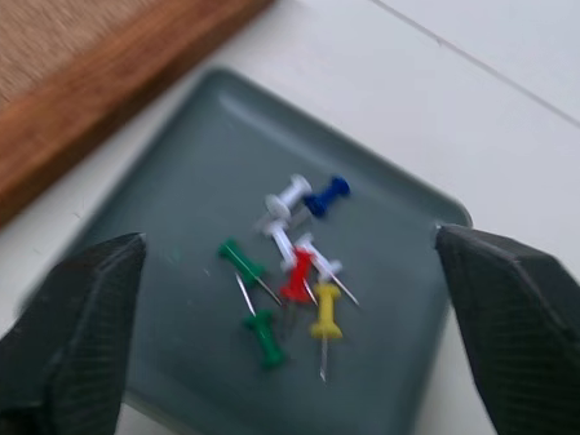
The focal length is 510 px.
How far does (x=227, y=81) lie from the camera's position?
0.515 feet

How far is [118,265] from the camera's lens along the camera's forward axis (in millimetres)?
81

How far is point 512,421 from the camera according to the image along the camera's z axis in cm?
7.8

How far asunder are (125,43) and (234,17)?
41 mm

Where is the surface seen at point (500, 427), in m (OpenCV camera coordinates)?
(0.032, 0.032, 0.081)

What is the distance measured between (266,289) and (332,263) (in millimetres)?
21

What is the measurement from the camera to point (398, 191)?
164mm

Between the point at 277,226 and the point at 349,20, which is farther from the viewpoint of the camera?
the point at 349,20

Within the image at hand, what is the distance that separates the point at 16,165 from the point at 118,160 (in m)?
0.029

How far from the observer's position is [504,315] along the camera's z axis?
0.079m

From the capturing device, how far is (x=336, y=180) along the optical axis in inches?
6.22

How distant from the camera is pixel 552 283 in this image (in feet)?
0.246

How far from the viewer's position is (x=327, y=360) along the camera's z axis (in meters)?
0.135

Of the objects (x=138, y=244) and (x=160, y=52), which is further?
(x=160, y=52)

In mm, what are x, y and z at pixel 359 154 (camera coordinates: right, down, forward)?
(22, -21, 166)

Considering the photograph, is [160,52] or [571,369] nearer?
[571,369]

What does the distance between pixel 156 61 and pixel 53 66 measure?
0.028m

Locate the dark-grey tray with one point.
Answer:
(186, 205)
